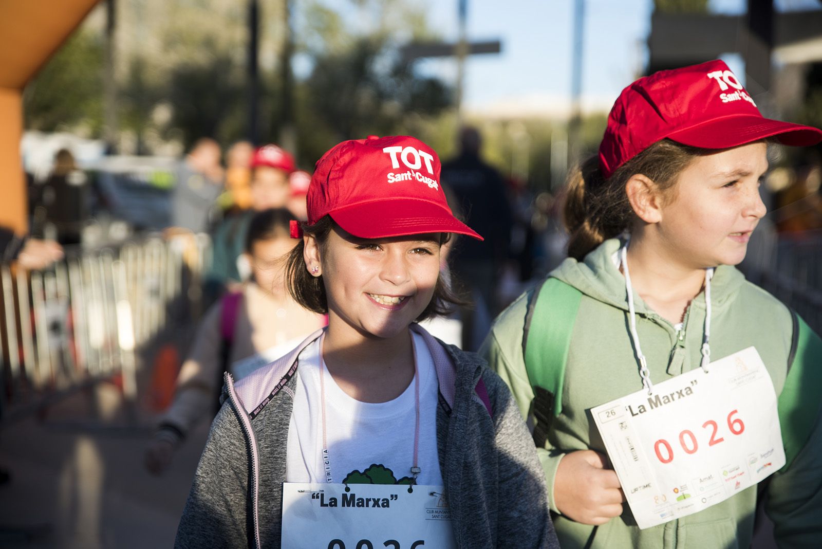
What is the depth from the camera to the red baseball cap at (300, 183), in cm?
672.7
